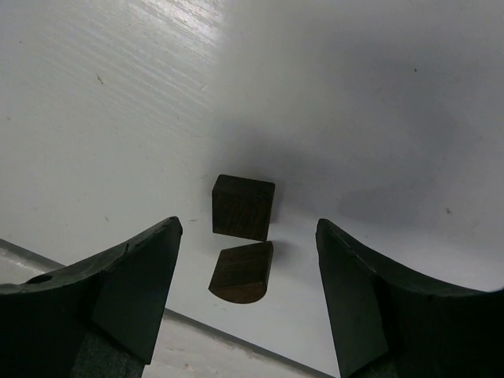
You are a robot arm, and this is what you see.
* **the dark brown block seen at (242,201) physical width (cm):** 3
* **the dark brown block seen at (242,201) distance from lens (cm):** 15
